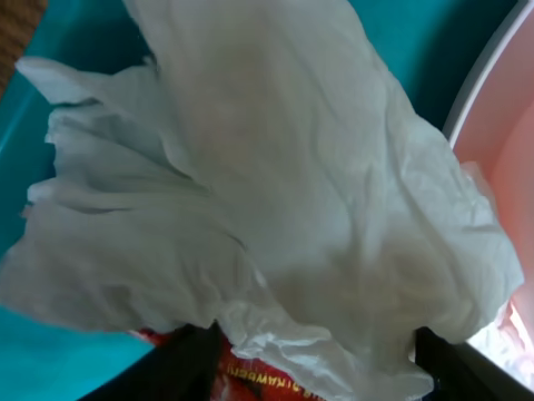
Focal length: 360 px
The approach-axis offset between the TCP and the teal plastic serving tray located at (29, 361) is 2 centimeters.
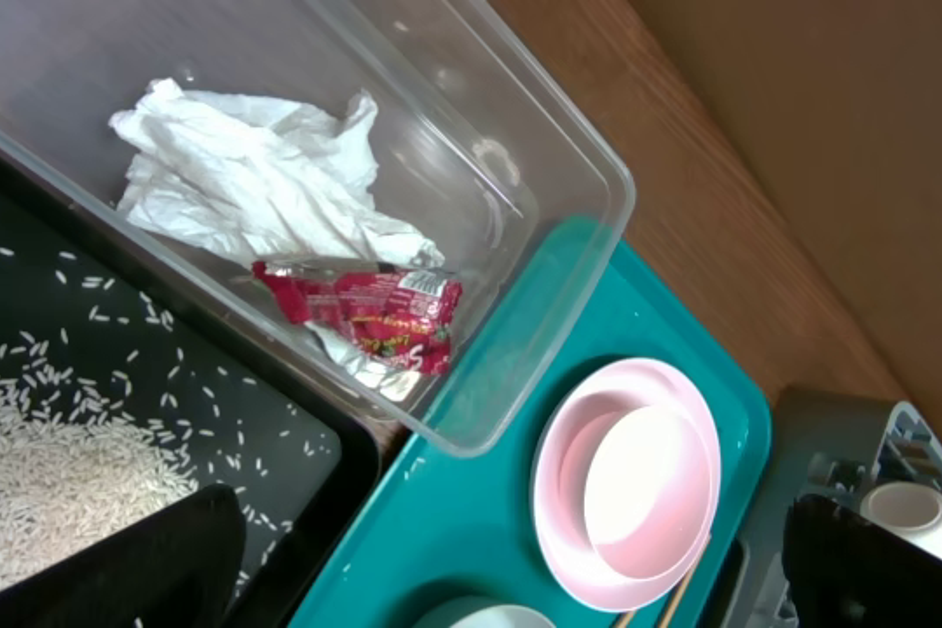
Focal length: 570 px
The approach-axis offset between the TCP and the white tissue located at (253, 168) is 20 centimeters.
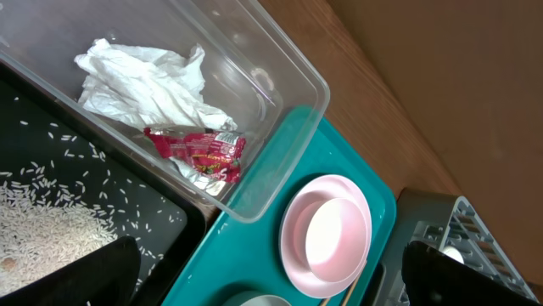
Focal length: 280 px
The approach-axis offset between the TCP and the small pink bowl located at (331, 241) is 27 centimeters.
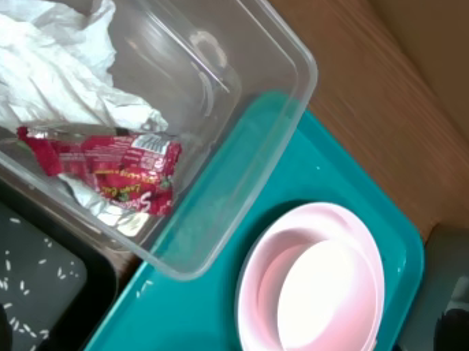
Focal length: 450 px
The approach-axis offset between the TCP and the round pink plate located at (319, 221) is 30 centimeters.
